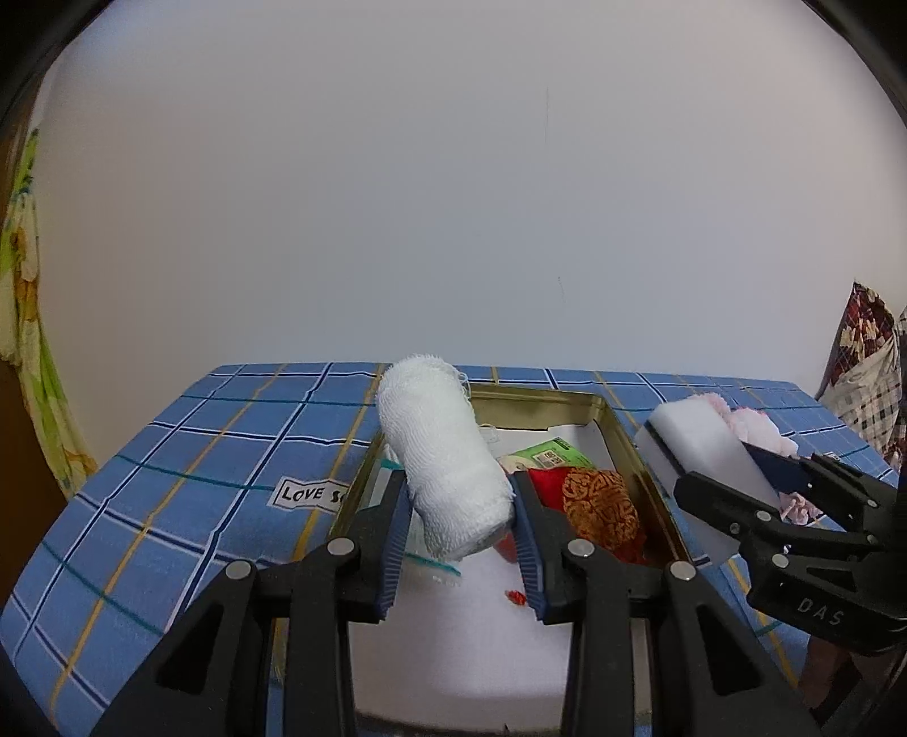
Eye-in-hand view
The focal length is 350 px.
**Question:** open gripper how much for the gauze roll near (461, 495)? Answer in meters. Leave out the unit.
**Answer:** 0.029

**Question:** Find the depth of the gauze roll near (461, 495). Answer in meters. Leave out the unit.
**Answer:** 0.103

